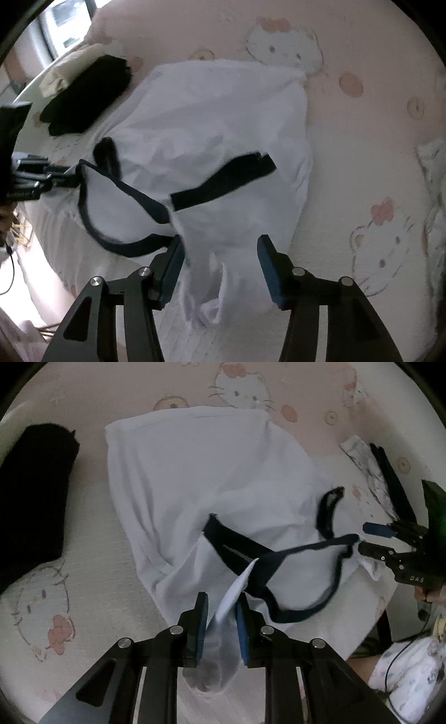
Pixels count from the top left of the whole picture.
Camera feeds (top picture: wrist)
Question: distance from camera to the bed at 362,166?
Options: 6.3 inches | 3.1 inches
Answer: 6.3 inches

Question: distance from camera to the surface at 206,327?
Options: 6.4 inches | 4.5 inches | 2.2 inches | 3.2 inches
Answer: 4.5 inches

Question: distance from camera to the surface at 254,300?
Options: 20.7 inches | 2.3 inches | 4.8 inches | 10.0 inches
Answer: 4.8 inches

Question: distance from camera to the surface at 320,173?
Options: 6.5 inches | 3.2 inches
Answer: 6.5 inches

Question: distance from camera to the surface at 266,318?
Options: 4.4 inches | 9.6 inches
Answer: 4.4 inches

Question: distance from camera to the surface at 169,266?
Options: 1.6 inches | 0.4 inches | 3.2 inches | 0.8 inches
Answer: 3.2 inches

